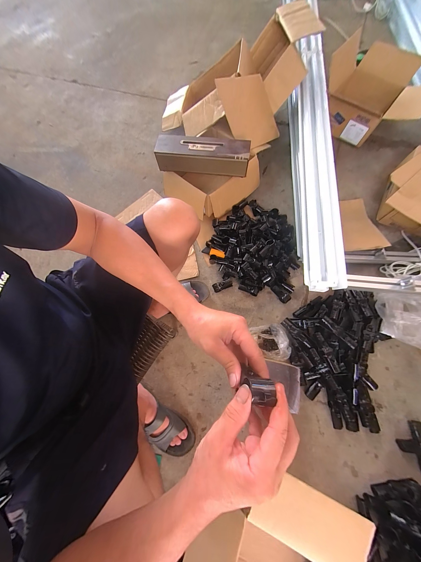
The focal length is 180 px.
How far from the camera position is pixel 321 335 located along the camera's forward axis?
644mm

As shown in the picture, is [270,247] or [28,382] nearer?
[28,382]

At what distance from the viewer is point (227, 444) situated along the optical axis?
19.5 cm

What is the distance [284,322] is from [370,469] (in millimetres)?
516

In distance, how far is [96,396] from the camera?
376 millimetres

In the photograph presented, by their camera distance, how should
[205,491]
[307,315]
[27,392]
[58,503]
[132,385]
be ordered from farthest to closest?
[307,315] > [132,385] > [58,503] > [27,392] > [205,491]

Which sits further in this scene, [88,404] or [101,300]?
[101,300]

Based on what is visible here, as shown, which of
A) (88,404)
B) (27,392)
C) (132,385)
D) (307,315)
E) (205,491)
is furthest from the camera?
(307,315)

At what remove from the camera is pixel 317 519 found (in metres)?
0.42

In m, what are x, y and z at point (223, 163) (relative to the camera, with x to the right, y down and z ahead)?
(0.052, -0.479, 0.748)

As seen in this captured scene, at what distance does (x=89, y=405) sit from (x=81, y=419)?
24 millimetres

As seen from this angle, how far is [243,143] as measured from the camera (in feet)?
2.40

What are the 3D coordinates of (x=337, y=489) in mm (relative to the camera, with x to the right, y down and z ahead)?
(390, 642, 556)

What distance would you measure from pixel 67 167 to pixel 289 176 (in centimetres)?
136.7

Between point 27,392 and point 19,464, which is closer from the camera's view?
point 27,392

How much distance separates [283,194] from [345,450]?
1048 millimetres

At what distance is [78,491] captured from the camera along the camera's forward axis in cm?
28.0

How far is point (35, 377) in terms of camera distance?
0.806ft

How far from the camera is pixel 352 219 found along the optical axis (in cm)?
87.6

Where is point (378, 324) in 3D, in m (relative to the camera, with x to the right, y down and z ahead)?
(0.639, 0.165, 0.696)

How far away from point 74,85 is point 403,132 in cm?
248.1

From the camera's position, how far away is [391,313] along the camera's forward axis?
0.66 meters
